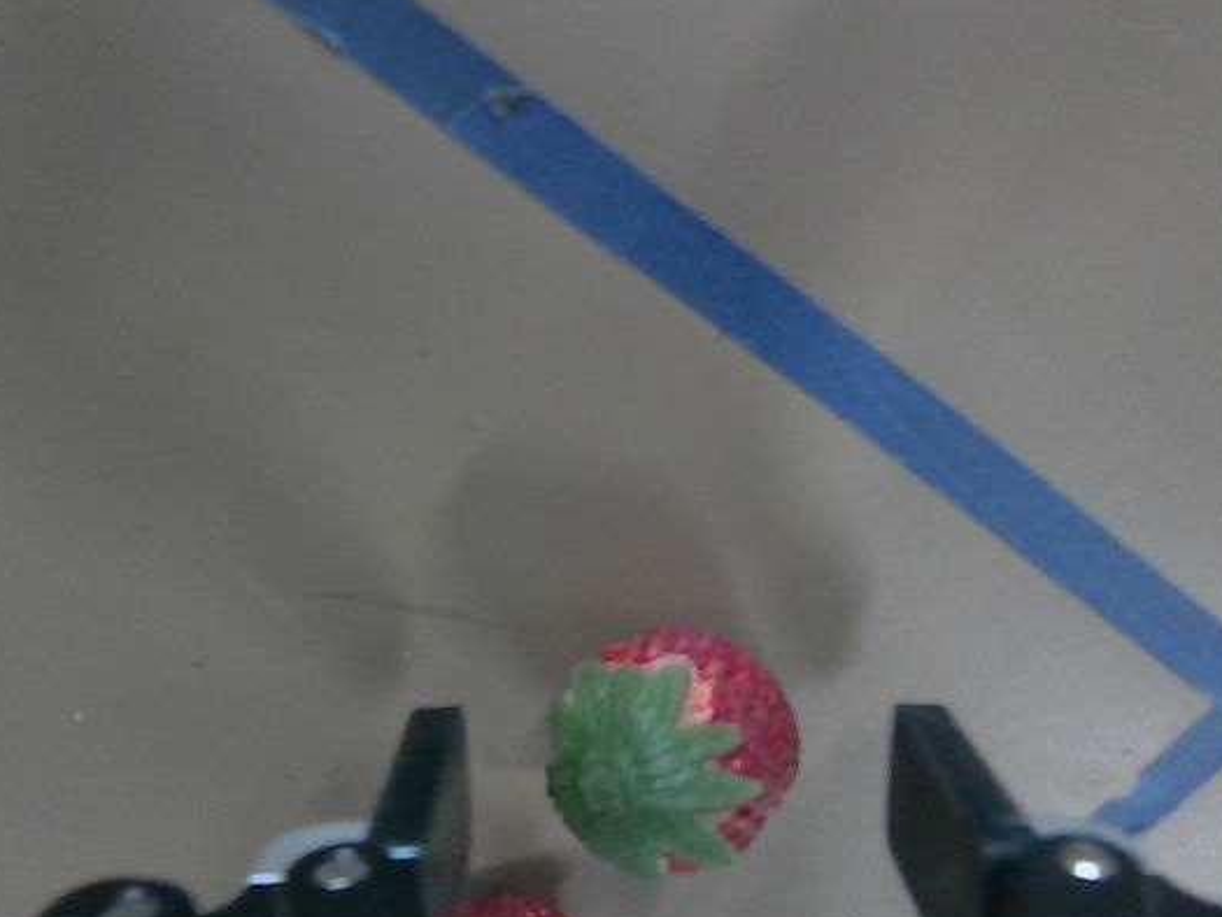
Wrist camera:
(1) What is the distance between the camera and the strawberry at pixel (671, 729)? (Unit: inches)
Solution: 5.2 in or so.
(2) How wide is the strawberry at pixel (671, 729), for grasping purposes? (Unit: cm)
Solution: Maybe 3.0 cm.
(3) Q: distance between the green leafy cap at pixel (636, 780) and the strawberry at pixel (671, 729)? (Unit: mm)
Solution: It comes to 8 mm.
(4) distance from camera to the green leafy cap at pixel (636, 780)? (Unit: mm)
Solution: Looks like 133 mm.
